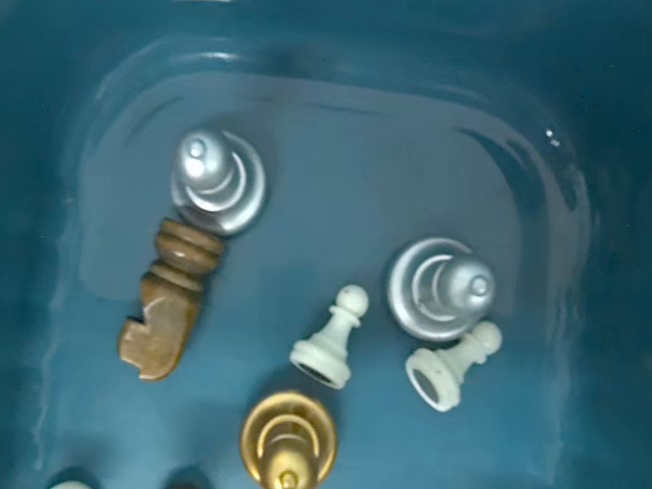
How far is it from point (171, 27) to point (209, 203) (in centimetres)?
4.1

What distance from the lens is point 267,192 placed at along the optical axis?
6.59 inches

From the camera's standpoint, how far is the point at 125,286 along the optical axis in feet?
0.54

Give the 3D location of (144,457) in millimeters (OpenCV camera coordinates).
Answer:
(-50, 54, 161)

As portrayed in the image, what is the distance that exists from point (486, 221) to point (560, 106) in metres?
0.03

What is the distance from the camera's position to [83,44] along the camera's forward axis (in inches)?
5.73

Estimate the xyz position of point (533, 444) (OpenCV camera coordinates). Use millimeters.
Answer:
(54, 50, 166)

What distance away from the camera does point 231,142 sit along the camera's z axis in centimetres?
16.2

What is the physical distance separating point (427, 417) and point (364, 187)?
0.194 feet

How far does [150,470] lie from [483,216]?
0.358ft

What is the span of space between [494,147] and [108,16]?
0.328ft

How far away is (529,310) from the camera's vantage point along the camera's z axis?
169mm

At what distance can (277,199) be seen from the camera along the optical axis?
16.8cm

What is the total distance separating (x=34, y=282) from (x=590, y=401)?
0.14m

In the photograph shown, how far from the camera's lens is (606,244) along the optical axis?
16.3 centimetres

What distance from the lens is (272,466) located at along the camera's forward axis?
0.15 m

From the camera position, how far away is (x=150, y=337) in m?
0.15

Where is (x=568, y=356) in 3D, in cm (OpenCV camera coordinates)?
(6.2, 2.8, 16.6)
